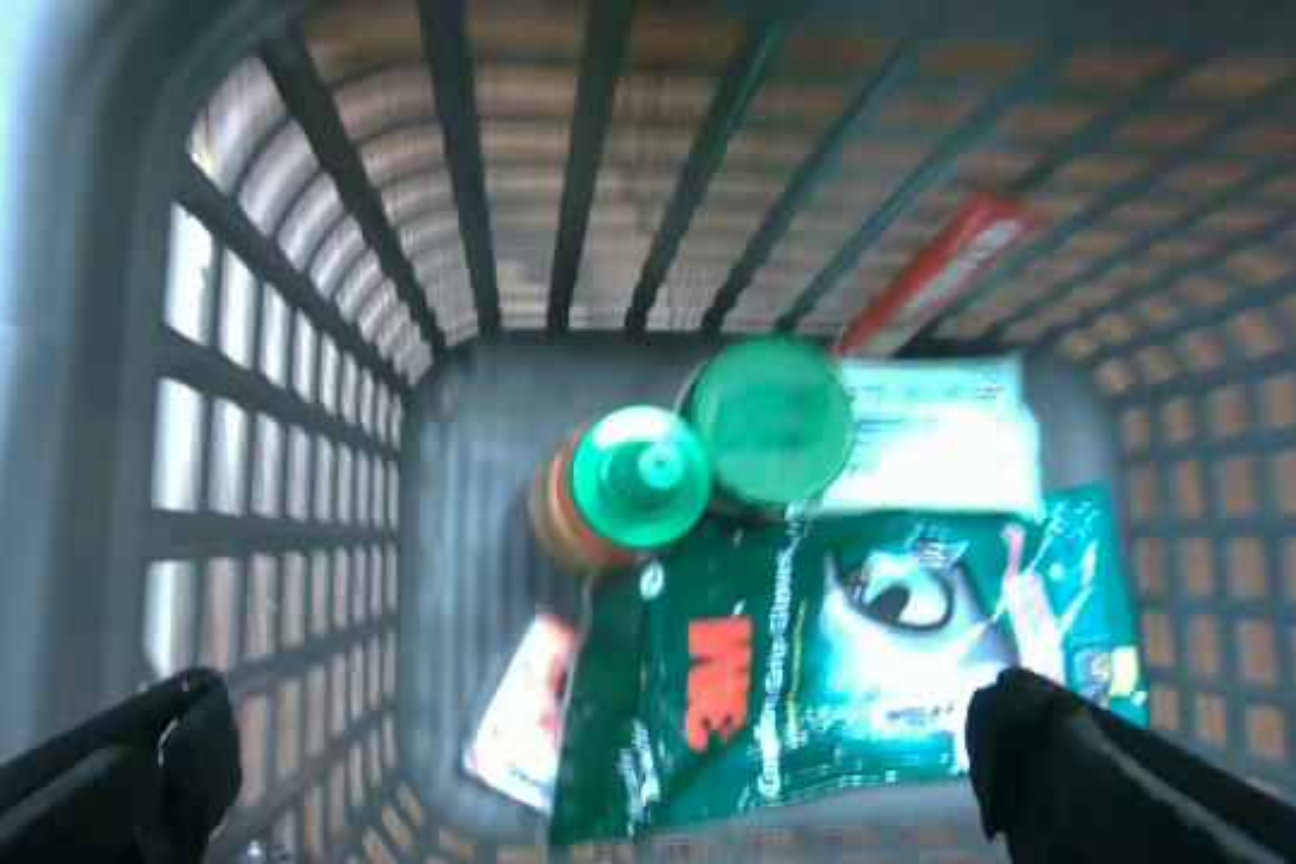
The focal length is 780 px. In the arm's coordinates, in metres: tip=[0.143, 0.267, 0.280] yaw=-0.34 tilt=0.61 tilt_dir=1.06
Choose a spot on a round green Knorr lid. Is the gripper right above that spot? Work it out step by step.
Round green Knorr lid: at (642, 471)
Where the gripper would land: (541, 587)
Gap right in the picture: about 0.028 m
Gap up in the picture: about 0.044 m
Picture right, in the arm's axes = (cos(yaw), sin(yaw)) = (cos(-0.34), sin(-0.34)) = (0.943, -0.333)
Picture up, in the arm's axes = (-sin(yaw), cos(yaw)) = (0.333, 0.943)
Move = gap right * picture right + gap up * picture up = 0.028 * (0.943, -0.333) + 0.044 * (0.333, 0.943) = (0.041, 0.032) m
Target = tip + move = (0.143, 0.267) + (0.041, 0.032) = (0.184, 0.299) m
Length of the move = sqrt(0.041^2 + 0.032^2) = 0.052 m
Lined up (within 0.02 m)? 0.052 >= 0.02, so no
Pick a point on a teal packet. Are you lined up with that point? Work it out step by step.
Teal packet: at (790, 651)
Where the gripper would land: (541, 587)
Gap right in the picture: about 0.111 m
Gap up in the picture: about -0.026 m
Picture right, in the arm's axes = (cos(yaw), sin(yaw)) = (cos(-0.34), sin(-0.34)) = (0.943, -0.333)
Picture up, in the arm's axes = (-sin(yaw), cos(yaw)) = (0.333, 0.943)
Move = gap right * picture right + gap up * picture up = 0.111 * (0.943, -0.333) + (-0.026) * (0.333, 0.943) = (0.096, -0.061) m
Target = tip + move = (0.143, 0.267) + (0.096, -0.061) = (0.239, 0.206) m
Length of the move = sqrt(0.096^2 + (-0.061)^2) = 0.114 m
Lined up (within 0.02 m)? 0.114 >= 0.02, so no
